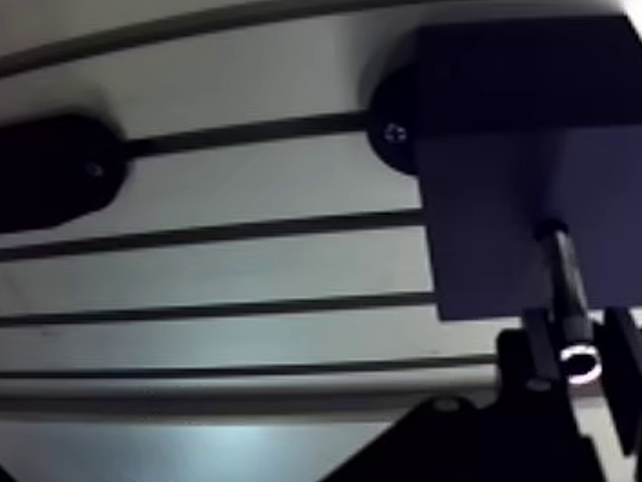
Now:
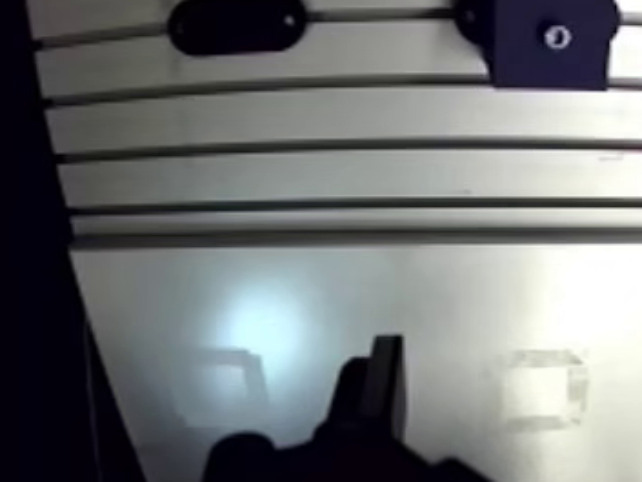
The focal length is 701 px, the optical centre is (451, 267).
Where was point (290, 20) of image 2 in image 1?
[96, 169]
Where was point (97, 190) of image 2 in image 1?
out of view
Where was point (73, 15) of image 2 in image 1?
out of view
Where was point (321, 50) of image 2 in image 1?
[160, 194]
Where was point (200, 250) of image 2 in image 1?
[95, 423]
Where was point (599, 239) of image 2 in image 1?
hidden
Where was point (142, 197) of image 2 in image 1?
[10, 364]
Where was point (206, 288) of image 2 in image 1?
[118, 453]
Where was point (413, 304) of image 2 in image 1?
hidden
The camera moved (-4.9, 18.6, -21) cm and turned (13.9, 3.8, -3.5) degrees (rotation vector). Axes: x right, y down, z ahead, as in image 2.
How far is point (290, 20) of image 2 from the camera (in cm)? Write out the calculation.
In image 1: (96, 169)
Lens distortion: too large to triangulate
Estimated depth ≈ 46.1 cm
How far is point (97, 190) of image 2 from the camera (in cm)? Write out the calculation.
In image 1: out of view, so can't triangulate
Estimated depth ≈ 53.4 cm
